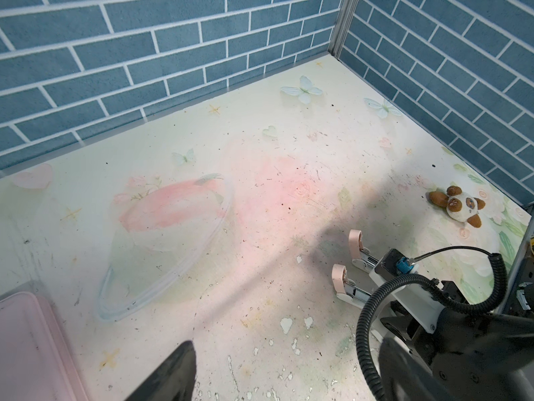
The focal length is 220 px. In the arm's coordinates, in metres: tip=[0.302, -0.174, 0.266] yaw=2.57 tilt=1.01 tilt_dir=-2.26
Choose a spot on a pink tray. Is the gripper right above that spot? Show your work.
Pink tray: pixel (24, 366)
Going straight down, the gripper lands at: (248, 358)
Gap right in the picture ≈ -0.248 m
Gap up in the picture ≈ -0.006 m
Picture right, in the arm's axes = (cos(yaw), sin(yaw)) = (cos(2.57), sin(2.57)) = (-0.841, 0.541)
Picture up, in the arm's axes = (-sin(yaw), cos(yaw)) = (-0.541, -0.841)
Move = gap right × picture right + gap up × picture up = -0.248 × (-0.841, 0.541) + (-0.006) × (-0.541, -0.841) = (0.212, -0.129) m
New position = tip + move = (0.302, -0.174) + (0.212, -0.129) = (0.514, -0.303) m
Distance to move = √(0.212² + (-0.129)²) = 0.248 m
Lined up (within 0.02 m)? 0.248 ≥ 0.02, so no
